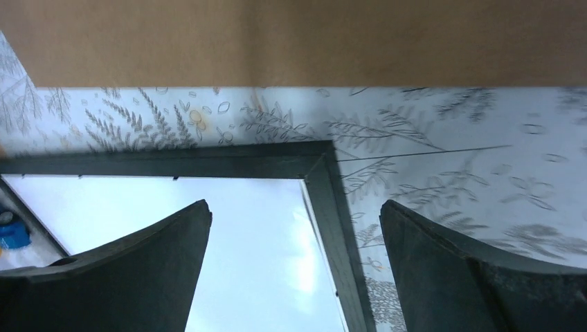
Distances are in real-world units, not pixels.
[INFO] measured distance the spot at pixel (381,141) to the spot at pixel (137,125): 169 mm
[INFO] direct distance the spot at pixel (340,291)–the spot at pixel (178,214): 130 mm
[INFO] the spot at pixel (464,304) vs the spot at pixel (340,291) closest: the spot at pixel (464,304)
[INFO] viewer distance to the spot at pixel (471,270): 72 mm
